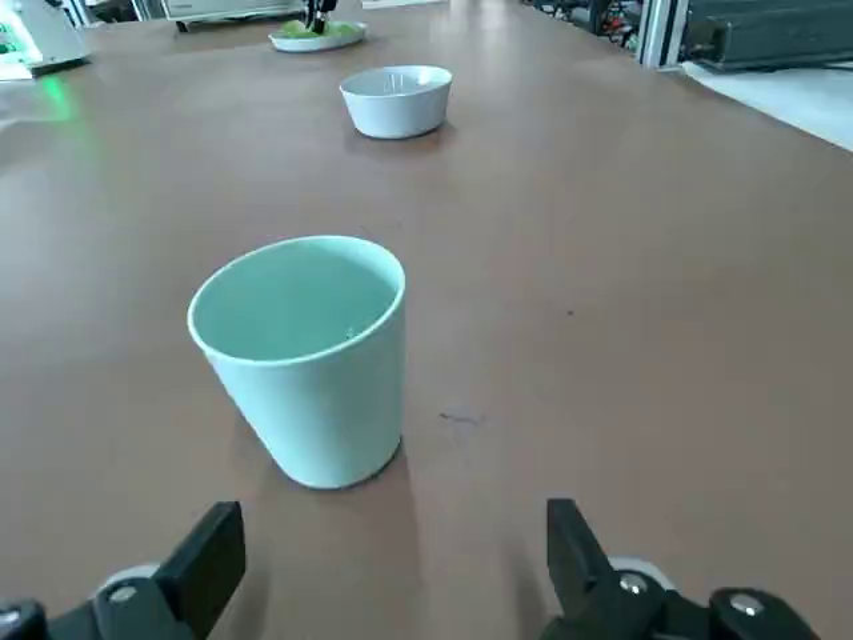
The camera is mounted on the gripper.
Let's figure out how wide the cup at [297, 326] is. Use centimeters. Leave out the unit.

6.6

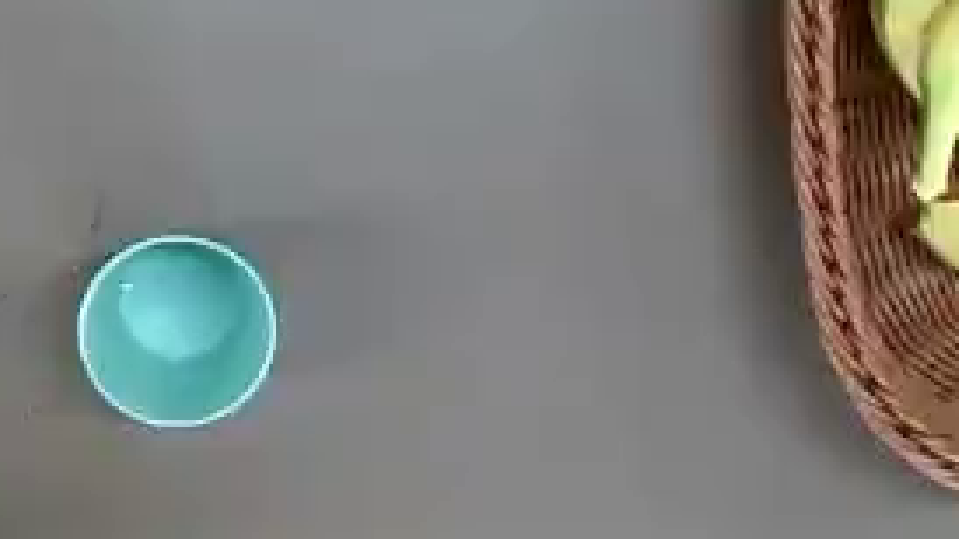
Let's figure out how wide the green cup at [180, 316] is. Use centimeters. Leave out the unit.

8.7

